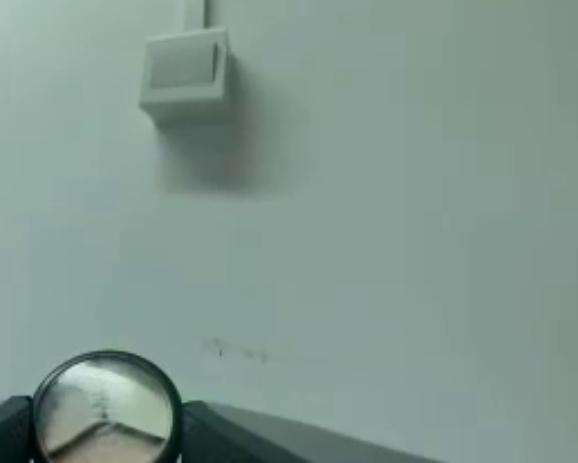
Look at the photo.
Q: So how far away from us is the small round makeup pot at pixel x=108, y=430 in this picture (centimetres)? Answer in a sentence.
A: The camera is 7.7 cm from the small round makeup pot at pixel x=108, y=430.
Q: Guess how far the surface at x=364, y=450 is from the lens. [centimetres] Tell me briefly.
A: 7.4 cm from the camera.
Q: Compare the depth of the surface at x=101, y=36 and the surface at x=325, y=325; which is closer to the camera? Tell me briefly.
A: the surface at x=325, y=325
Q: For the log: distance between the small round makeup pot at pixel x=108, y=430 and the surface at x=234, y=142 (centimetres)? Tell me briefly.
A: 29.8 cm
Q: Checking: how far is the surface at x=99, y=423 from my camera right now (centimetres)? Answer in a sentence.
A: I'd say 7.6 cm.
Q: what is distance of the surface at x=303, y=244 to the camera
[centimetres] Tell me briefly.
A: About 32.3 cm.
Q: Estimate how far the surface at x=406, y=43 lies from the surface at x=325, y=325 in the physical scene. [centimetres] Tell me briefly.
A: Around 28.7 cm.
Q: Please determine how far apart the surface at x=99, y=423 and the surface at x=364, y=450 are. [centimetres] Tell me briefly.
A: Around 6.8 cm, point to point.
